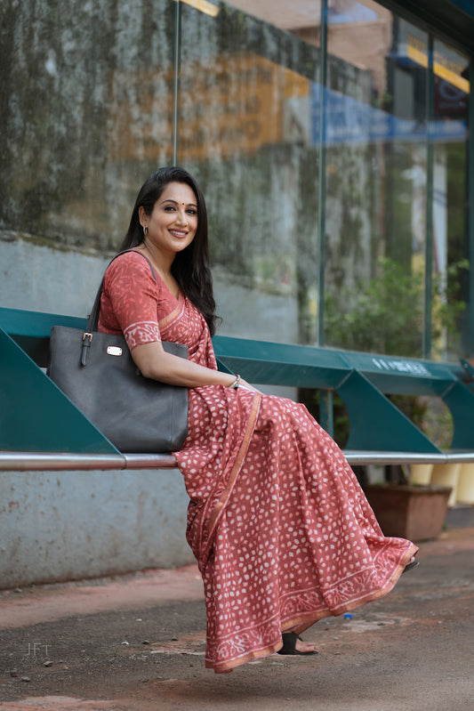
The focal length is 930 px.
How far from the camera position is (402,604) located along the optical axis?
4.61m

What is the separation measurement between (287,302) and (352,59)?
69.1 inches

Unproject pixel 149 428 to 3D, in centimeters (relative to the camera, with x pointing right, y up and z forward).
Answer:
(-27, -23, 292)

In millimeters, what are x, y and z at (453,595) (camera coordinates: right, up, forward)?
(1112, -1230, 4766)

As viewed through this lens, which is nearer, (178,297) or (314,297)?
(178,297)

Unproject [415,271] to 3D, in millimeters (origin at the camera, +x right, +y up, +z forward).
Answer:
(1301, 608, 6770)

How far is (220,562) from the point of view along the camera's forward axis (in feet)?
8.98

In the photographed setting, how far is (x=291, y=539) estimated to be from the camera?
2.84 meters

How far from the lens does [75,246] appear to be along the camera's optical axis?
174 inches

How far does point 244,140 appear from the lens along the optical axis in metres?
5.81

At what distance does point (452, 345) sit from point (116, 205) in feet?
10.4

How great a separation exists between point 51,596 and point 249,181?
9.11 ft

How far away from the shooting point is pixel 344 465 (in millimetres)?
2916

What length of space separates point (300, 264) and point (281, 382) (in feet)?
4.97

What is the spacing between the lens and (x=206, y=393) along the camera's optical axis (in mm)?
2979

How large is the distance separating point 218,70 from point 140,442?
3241 millimetres

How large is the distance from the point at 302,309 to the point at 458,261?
5.46ft

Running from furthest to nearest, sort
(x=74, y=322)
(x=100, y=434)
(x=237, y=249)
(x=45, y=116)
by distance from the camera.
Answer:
(x=237, y=249) → (x=45, y=116) → (x=74, y=322) → (x=100, y=434)

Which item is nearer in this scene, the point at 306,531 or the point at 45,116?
the point at 306,531

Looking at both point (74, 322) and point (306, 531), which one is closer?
point (306, 531)

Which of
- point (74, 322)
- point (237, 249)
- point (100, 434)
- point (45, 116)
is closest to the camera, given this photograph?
point (100, 434)

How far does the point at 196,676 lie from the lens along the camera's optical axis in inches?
123

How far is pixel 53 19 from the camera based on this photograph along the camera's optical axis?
4.34 meters
